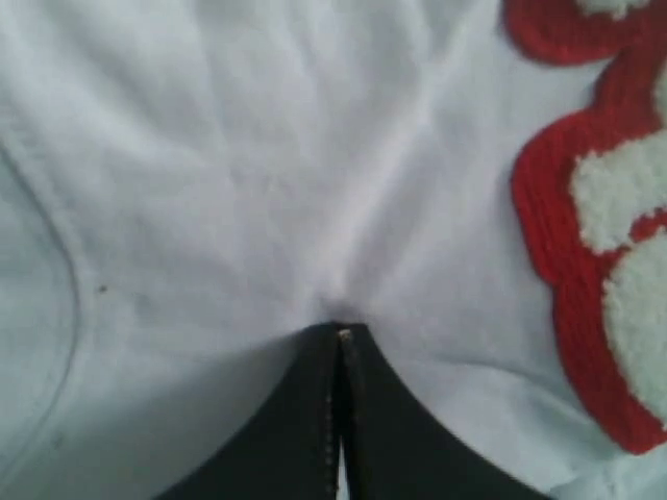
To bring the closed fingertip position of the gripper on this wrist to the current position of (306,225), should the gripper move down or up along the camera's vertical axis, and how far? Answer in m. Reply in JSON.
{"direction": "up", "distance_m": 0.032}

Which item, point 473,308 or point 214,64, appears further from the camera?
point 473,308

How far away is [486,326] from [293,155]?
0.067 metres

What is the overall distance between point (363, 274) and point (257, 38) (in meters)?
0.056

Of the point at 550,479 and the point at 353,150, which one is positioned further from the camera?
the point at 550,479

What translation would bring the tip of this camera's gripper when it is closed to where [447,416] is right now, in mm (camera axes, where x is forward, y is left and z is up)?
(16, -29, -18)

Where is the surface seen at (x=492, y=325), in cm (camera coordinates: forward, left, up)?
(13.3, -4.1, -2.5)

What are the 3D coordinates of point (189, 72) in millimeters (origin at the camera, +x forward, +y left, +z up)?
(98, 27, 29)

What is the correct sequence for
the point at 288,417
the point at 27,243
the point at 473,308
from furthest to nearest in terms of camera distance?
1. the point at 473,308
2. the point at 27,243
3. the point at 288,417

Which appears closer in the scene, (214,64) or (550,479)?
(214,64)

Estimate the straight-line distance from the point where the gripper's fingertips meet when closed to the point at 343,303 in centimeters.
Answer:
1.4

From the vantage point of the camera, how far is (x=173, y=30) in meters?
0.096

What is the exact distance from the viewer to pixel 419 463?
0.215 feet

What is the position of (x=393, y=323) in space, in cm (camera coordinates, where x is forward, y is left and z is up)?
(12.5, -1.5, -2.4)

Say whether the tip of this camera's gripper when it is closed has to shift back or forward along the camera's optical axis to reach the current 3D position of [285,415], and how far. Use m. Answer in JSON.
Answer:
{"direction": "back", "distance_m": 0.040}

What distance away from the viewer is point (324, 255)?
0.384 ft

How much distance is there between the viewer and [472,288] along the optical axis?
0.128 meters

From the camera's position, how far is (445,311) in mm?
128

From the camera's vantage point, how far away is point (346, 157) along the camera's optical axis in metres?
0.111

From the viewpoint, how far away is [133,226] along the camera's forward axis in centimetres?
10.4

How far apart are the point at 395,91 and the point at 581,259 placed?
6.5 centimetres

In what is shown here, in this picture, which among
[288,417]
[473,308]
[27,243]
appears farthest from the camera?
[473,308]

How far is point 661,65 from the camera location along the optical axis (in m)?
0.118

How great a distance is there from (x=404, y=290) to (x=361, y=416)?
0.049m

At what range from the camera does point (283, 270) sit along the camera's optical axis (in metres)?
0.115

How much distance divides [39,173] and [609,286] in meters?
0.132

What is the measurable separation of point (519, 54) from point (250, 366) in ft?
0.300
